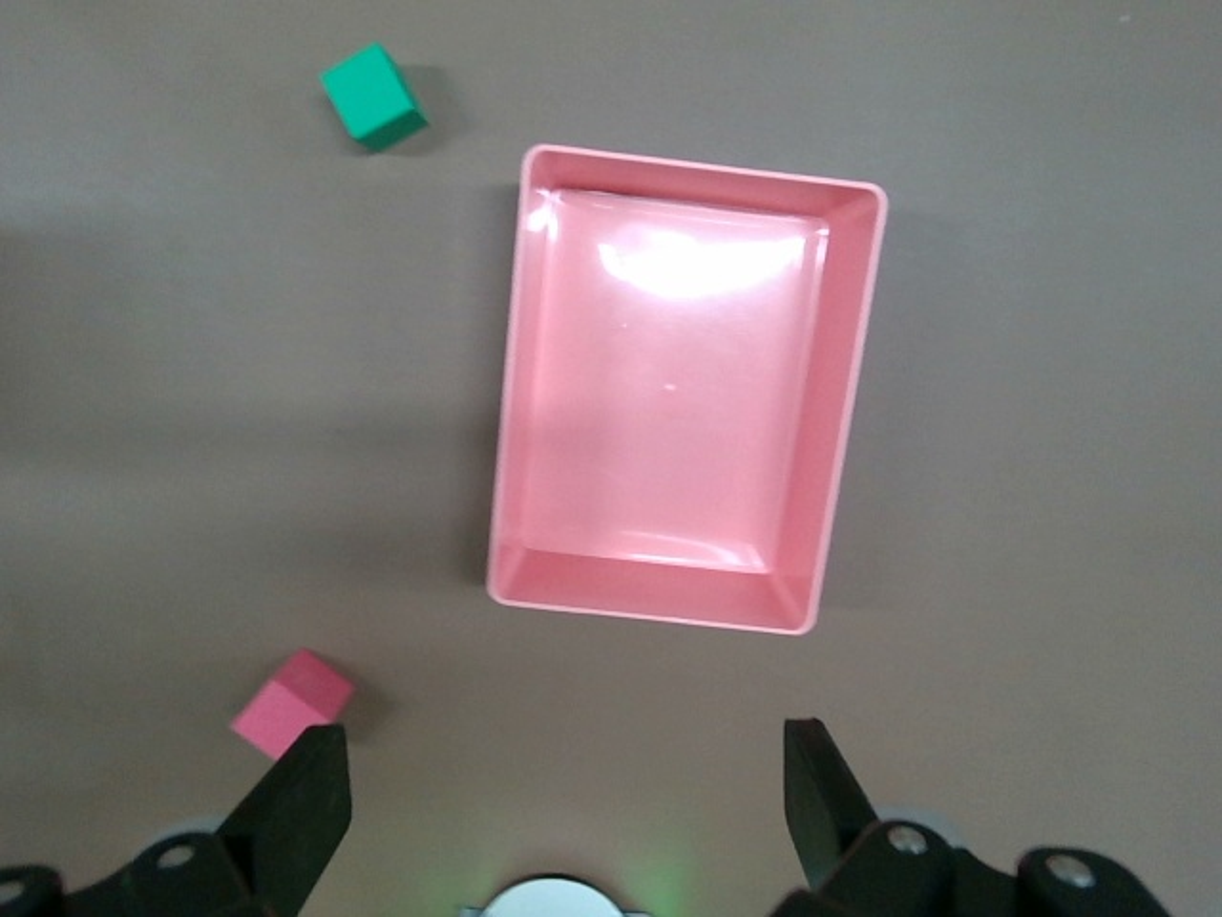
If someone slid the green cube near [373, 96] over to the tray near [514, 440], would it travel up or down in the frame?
down

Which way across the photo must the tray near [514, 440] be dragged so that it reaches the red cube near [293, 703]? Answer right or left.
left

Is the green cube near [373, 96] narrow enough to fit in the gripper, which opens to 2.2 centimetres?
no

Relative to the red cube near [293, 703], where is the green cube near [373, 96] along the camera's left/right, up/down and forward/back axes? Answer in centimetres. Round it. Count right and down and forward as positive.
[9, -46, -8]

